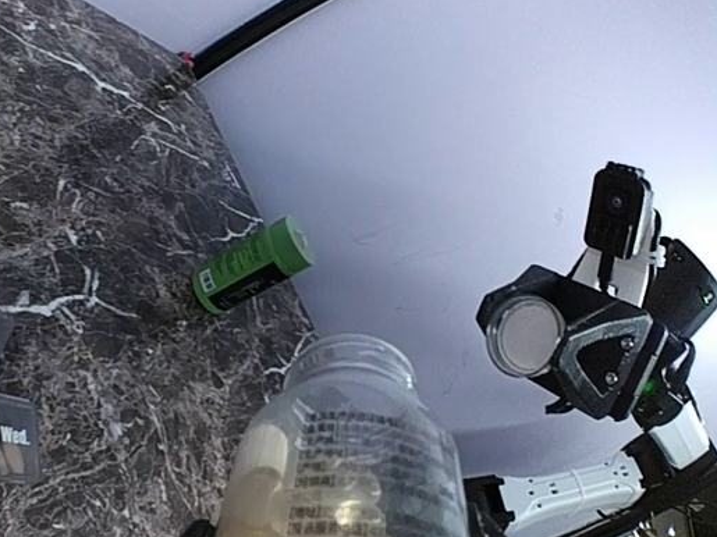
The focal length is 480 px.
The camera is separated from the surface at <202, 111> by 65 cm.
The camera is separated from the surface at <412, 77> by 70 cm.
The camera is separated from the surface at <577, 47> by 65 cm.
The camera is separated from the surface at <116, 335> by 29 cm.
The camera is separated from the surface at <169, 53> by 62 cm.
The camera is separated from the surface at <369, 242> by 72 cm.
